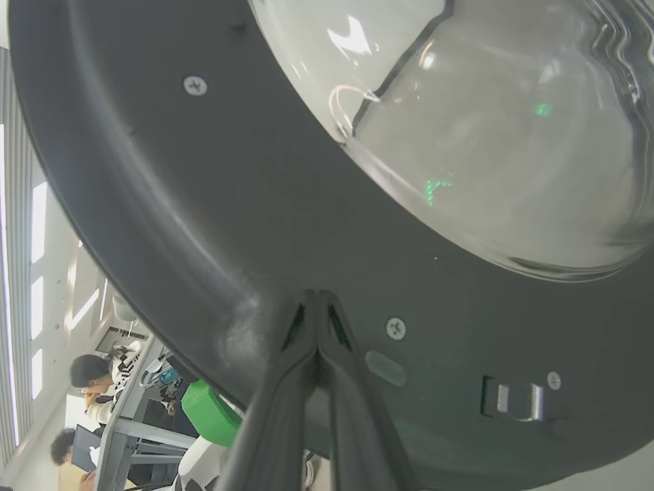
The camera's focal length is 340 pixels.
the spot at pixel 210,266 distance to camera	11cm.
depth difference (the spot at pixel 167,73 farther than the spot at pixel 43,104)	2cm.
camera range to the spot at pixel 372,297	13cm.
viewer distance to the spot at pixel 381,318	12cm.
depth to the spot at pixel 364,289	13cm.
